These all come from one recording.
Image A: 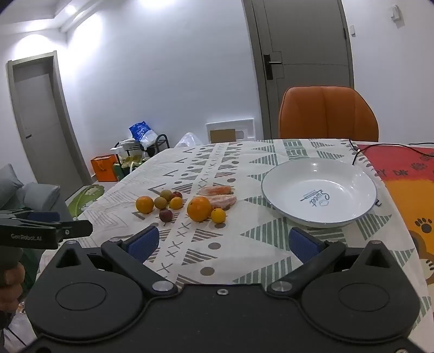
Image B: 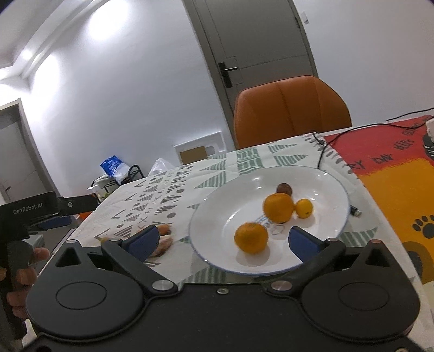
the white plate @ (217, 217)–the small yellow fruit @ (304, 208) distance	0.12 m
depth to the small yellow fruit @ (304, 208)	0.24 m
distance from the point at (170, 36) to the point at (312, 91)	1.37 m
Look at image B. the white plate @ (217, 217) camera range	0.29 m
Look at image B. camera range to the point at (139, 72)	1.54 m
